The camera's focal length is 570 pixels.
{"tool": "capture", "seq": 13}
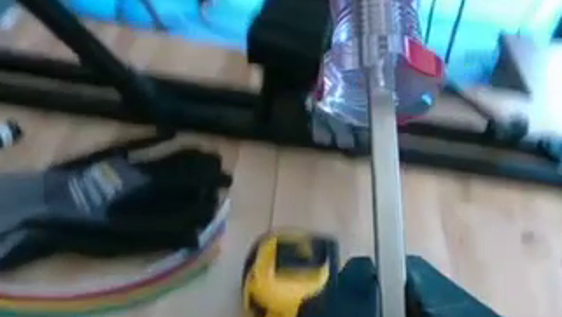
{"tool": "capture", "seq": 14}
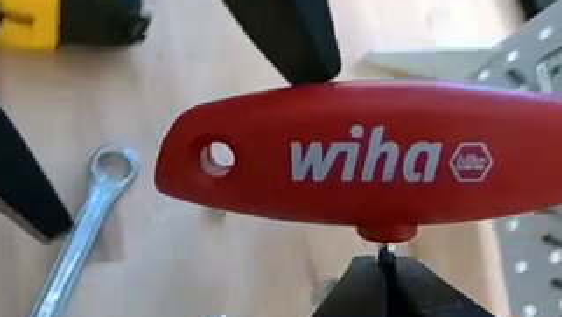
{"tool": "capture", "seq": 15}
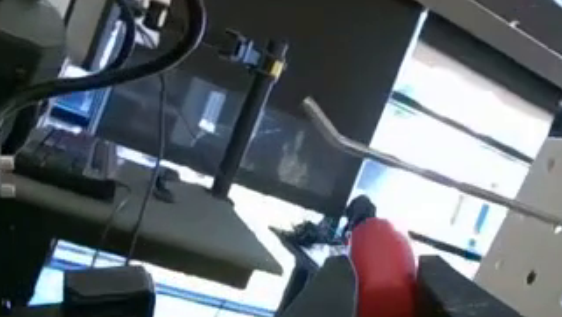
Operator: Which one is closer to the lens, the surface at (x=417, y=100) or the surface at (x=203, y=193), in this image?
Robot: surface at (x=203, y=193)
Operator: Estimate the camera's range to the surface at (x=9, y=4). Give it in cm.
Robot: 24.4
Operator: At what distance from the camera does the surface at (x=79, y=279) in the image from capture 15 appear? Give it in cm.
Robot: 22.2
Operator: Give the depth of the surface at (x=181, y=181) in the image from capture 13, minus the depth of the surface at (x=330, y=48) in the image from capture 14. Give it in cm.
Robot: 42.6
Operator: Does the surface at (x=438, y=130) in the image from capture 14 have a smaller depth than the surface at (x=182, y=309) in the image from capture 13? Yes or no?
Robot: Yes
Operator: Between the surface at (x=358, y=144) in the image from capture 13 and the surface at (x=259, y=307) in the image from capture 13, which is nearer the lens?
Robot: surface at (x=259, y=307) in the image from capture 13
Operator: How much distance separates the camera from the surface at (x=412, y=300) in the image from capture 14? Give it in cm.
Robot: 8.2
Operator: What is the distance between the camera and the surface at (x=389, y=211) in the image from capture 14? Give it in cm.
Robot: 9.0
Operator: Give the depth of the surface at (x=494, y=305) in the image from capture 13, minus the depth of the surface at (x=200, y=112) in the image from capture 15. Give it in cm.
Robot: -289.3
